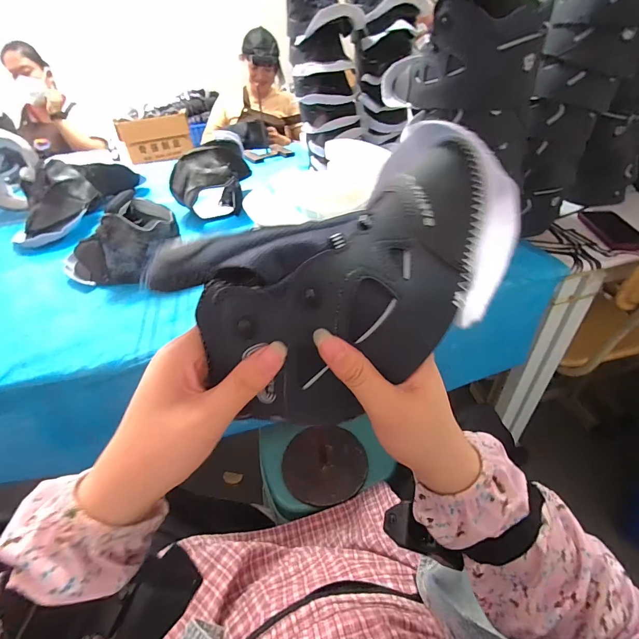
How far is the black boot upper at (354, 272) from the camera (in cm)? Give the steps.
Endpoints: (206, 359), (520, 204)
Real size: about 23.7 cm
Size in pixels = sqrt((520 - 206)^2 + (359 - 204)^2) = 350 px
Focal length: about 350 px
Depth = focal length * real size / size in pixels = 350 * 23.7 / 350 = 23.7 cm
